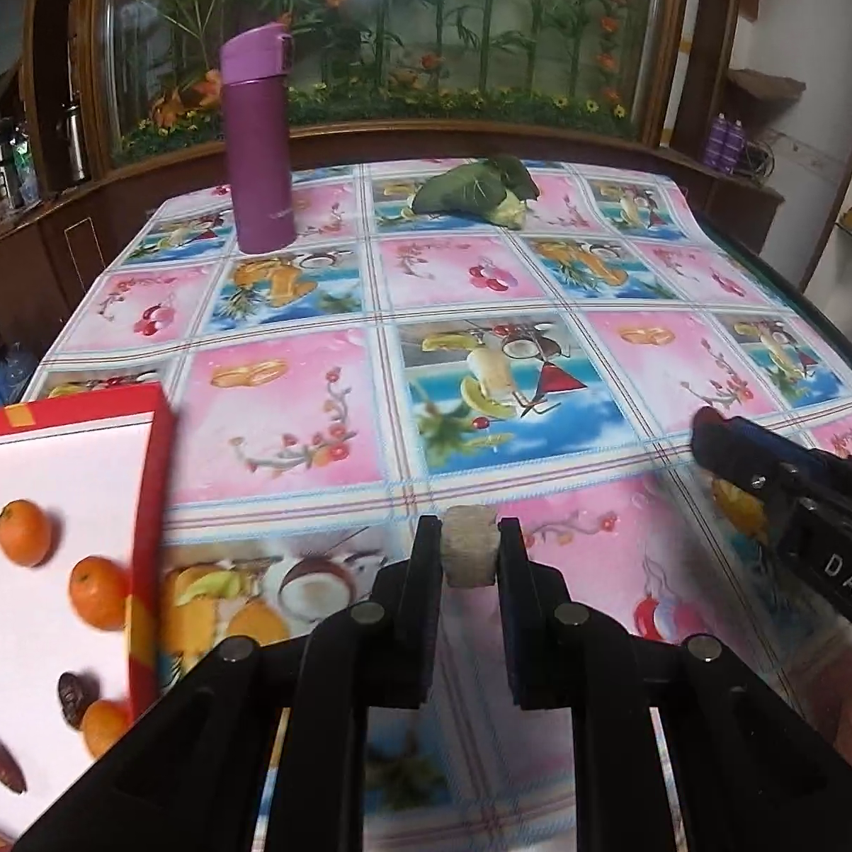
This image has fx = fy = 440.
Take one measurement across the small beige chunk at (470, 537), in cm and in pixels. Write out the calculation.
Actual size ~ 2.4 cm
Opposite edges: (470, 505), (470, 588)
Apparent size = 588 - 505 = 83 px
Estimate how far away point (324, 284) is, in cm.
33.5
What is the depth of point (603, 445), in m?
0.240
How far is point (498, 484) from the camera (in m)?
0.215
